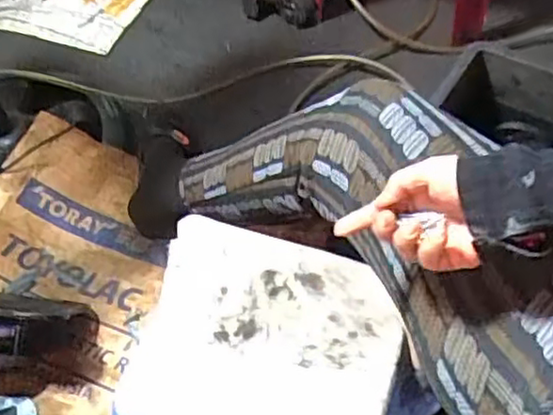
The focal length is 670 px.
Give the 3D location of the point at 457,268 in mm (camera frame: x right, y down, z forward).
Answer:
(137, 46, 532)

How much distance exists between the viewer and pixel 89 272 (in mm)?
988

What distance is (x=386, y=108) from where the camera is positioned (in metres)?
0.66

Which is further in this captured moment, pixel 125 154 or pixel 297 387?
pixel 125 154

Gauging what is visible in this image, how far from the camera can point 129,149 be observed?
1.14 m

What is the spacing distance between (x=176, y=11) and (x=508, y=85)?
2.524 ft

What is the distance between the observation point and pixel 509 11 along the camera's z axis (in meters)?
1.37

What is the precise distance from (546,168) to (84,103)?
35.40 inches

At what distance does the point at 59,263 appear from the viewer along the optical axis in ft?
3.30

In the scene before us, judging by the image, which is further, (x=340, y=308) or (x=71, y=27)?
(x=71, y=27)

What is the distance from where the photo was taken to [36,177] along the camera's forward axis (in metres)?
1.04

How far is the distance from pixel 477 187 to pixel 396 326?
212 mm

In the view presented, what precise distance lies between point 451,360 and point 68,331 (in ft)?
1.84

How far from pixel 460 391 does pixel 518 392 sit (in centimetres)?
5.3

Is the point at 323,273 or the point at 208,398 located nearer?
the point at 208,398

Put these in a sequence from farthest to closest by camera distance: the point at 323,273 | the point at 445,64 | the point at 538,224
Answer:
1. the point at 445,64
2. the point at 323,273
3. the point at 538,224

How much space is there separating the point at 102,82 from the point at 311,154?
793 millimetres

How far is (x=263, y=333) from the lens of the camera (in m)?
0.66

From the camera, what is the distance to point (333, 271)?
691 mm

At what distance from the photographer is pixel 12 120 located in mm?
1083

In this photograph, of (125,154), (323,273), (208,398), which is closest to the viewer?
(208,398)

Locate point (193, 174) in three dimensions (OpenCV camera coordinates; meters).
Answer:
(-0.110, -0.044, 0.878)

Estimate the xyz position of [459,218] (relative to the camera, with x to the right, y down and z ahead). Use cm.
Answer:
(13.4, 0.8, 51.3)
